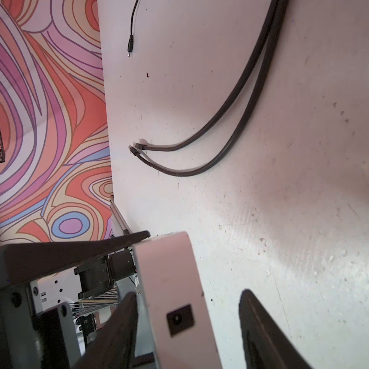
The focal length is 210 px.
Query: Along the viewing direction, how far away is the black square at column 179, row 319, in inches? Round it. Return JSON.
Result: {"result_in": 3}
